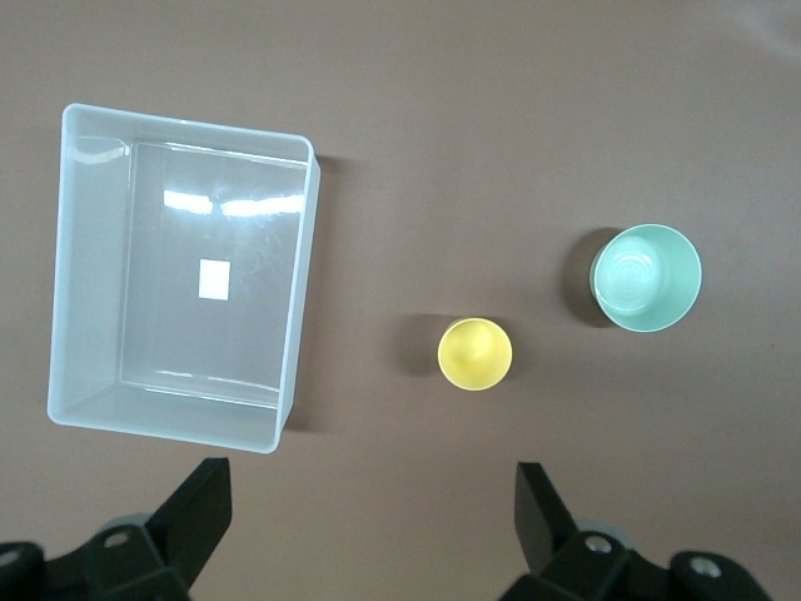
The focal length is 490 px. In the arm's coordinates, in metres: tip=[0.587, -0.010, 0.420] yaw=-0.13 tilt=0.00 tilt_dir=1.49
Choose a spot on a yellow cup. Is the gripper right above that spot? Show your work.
Yellow cup: pixel (473, 353)
Spot straight below the gripper: (396, 327)
Gap right in the picture: about 0.092 m
Gap up in the picture: about -0.033 m
Picture right, in the arm's axes = (cos(yaw), sin(yaw)) = (cos(-0.13), sin(-0.13)) = (0.992, -0.130)
Picture up, in the arm's axes = (-sin(yaw), cos(yaw)) = (0.130, 0.992)
Move = gap right * picture right + gap up * picture up = 0.092 * (0.992, -0.130) + (-0.033) * (0.130, 0.992) = (0.087, -0.045) m
Goal = tip + move = (0.587, -0.010) + (0.087, -0.045) = (0.674, -0.055) m
Distance to move = sqrt(0.087^2 + (-0.045)^2) = 0.098 m
Lined up (within 0.02 m)? 0.098 >= 0.02, so no
